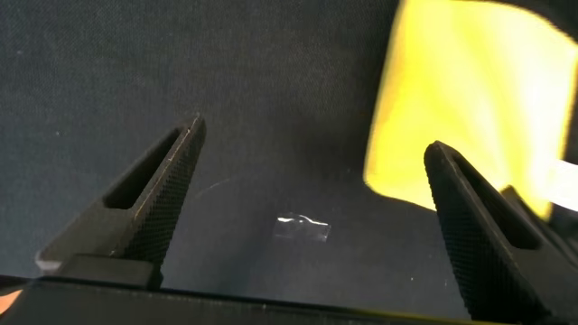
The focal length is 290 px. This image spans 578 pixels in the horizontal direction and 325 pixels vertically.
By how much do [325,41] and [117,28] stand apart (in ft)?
0.536

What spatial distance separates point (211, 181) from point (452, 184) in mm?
232

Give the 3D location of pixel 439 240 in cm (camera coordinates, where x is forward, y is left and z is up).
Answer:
(32.9, -17.7, -9.0)

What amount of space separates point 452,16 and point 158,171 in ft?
0.775

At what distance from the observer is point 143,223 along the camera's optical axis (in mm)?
77

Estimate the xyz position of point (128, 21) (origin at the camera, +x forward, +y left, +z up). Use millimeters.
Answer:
(224, 120, 109)

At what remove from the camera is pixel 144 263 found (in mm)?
64

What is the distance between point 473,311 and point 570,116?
0.275 meters

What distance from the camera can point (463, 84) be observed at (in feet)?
0.779

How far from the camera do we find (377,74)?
0.243 m

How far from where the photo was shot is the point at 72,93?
25.0 cm

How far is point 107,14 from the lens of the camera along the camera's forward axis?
22.2 centimetres

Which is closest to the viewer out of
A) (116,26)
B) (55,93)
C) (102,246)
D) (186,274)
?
(102,246)

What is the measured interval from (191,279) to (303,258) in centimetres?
14.1

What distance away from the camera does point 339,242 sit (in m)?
0.330

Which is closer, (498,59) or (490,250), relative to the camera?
(490,250)

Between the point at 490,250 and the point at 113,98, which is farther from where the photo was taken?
the point at 113,98

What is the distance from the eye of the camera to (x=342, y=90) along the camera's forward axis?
0.249 meters

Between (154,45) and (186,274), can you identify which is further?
(186,274)

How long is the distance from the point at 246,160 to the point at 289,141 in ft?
0.150

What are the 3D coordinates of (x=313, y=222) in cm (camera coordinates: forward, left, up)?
(31.6, -3.3, -6.6)

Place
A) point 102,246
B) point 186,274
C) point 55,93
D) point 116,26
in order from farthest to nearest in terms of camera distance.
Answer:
1. point 186,274
2. point 55,93
3. point 116,26
4. point 102,246

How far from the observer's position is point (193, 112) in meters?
0.257
